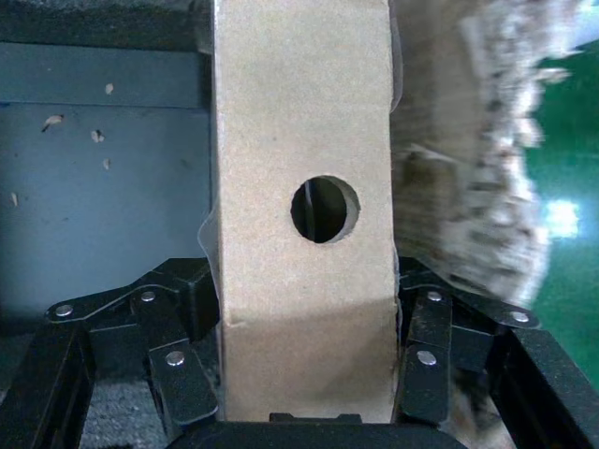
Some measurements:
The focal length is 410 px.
Going straight from the box @ 303,141 to the spot at 255,63 covers 25 mm.
From the camera's viewpoint, the closer of the box @ 303,141 and the spot at 63,248 is the box @ 303,141.
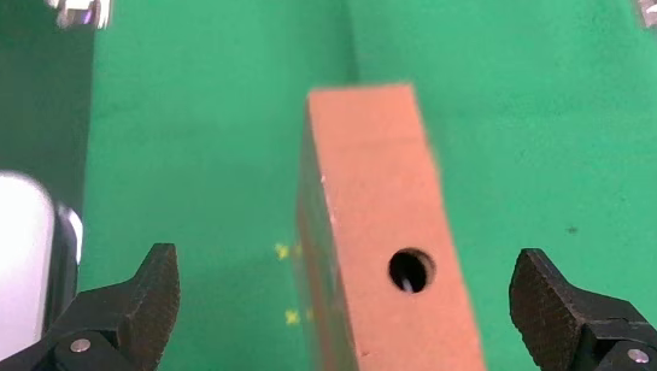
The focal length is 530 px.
Going straight from the spot at 463,72 to the spot at 606,223 covers 205 mm.
From the camera's viewpoint, the closer of the spot at 463,72 and the spot at 606,223 is the spot at 606,223.
